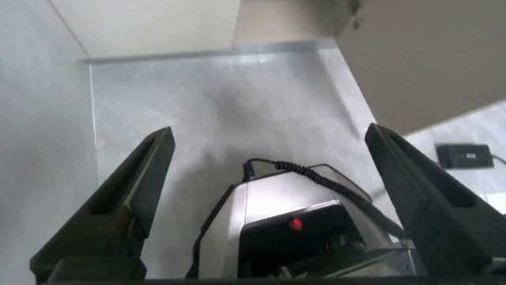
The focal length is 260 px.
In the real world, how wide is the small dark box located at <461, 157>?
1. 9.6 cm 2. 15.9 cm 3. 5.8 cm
1
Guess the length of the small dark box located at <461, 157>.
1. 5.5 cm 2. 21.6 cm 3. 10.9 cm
2
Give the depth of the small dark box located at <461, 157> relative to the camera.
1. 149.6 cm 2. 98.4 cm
2
